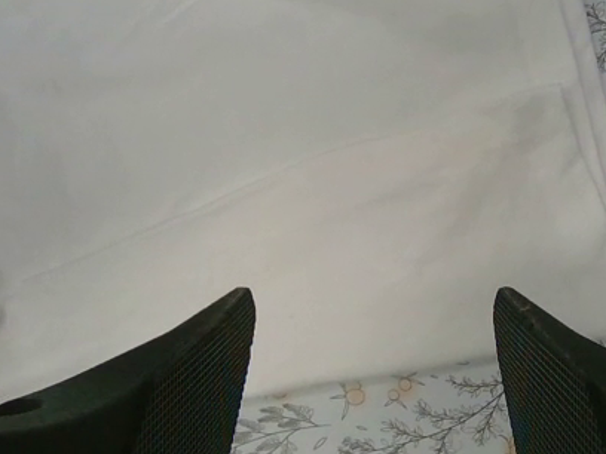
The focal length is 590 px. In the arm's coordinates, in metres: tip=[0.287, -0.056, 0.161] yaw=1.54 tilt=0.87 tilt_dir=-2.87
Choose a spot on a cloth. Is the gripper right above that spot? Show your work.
Cloth: pixel (158, 116)
Where the gripper would land: (478, 249)
Offset right in the image ~ -0.191 m
Offset up in the image ~ 0.074 m
Image right, in the arm's axes = (cos(yaw), sin(yaw)) = (cos(1.54), sin(1.54)) = (0.031, 1.000)
Image up, in the arm's axes = (-sin(yaw), cos(yaw)) = (-1.000, 0.031)
Move = offset right * image right + offset up * image up = -0.191 * (0.031, 1.000) + 0.074 * (-1.000, 0.031) = (-0.080, -0.189) m
Target = tip + move = (0.287, -0.056) + (-0.080, -0.189) = (0.207, -0.245) m
Distance to move = sqrt((-0.080)**2 + (-0.189)**2) = 0.205 m
Lined up (within 0.02 m)? 0.205 >= 0.02, so no
